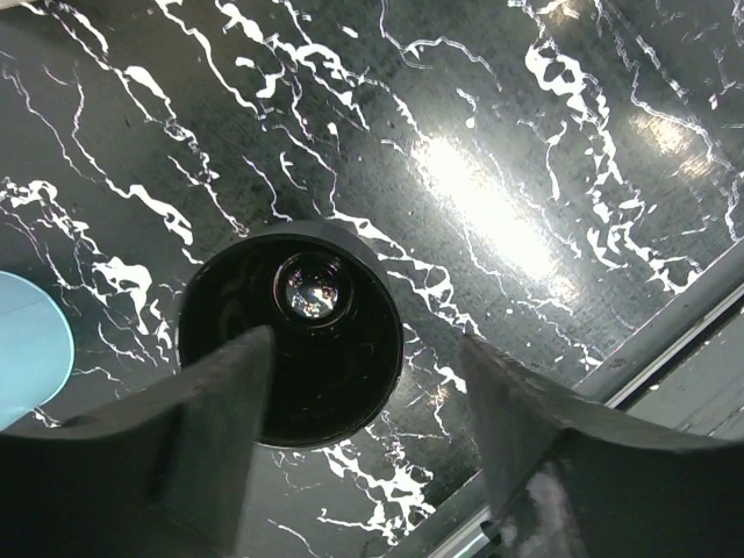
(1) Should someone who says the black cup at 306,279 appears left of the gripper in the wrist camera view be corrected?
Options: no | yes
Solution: no
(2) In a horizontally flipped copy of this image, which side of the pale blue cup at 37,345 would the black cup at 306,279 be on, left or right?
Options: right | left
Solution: left
